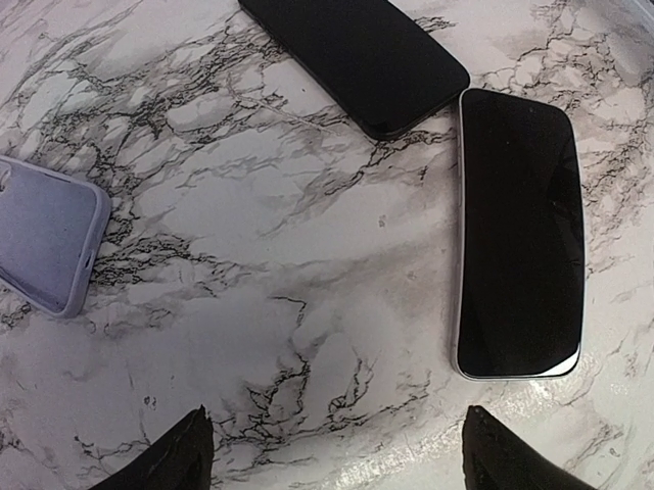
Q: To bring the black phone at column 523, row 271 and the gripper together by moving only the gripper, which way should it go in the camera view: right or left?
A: Right
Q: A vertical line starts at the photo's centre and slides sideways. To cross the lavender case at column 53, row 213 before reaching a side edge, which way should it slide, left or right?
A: Left
